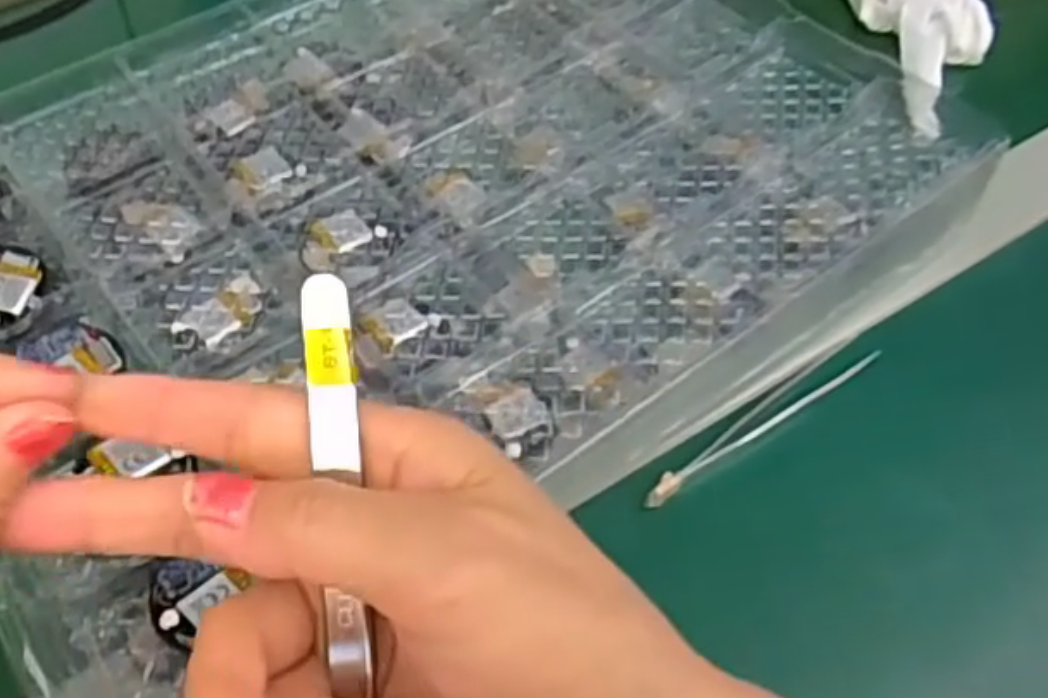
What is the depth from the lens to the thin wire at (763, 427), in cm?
41.4
